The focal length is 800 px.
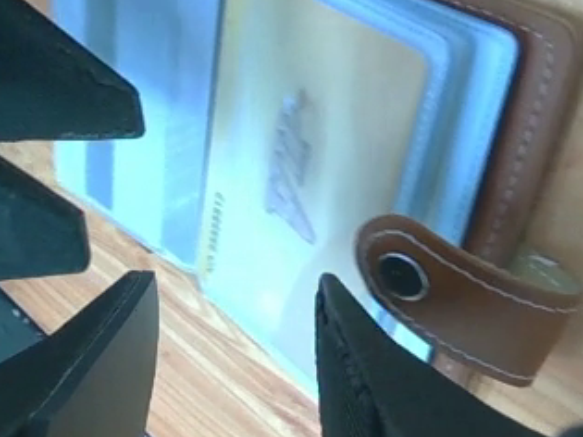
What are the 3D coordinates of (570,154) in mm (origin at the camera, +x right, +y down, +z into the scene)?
(47, -11, 136)

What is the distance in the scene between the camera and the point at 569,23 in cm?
12.8

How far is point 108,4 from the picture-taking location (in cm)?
20.0

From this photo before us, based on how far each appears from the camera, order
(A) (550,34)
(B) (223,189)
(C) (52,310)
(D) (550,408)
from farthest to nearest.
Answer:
1. (C) (52,310)
2. (B) (223,189)
3. (D) (550,408)
4. (A) (550,34)

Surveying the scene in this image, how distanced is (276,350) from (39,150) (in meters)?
0.137

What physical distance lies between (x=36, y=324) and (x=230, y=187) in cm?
18.6

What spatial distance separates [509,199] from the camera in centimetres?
14.1

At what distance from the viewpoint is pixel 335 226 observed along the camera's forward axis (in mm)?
165

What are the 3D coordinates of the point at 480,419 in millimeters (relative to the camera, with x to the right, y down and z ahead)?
(19, 20, 81)

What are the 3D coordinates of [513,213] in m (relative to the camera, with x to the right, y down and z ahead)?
(0.039, -0.001, 0.142)

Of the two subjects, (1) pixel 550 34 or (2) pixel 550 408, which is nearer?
(1) pixel 550 34

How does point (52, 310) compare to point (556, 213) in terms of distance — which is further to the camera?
point (52, 310)

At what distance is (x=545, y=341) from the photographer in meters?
0.138

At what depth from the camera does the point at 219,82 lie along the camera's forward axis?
0.179 metres

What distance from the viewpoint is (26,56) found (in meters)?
0.174

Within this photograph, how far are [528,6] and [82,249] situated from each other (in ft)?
0.291

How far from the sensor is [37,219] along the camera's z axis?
0.140 m

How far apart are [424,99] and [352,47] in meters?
0.018

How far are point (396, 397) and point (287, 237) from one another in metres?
0.093

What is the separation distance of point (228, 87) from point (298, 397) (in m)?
0.087

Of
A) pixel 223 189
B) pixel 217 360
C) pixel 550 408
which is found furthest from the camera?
pixel 217 360

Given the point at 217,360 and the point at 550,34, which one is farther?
the point at 217,360

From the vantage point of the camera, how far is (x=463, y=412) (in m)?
0.083
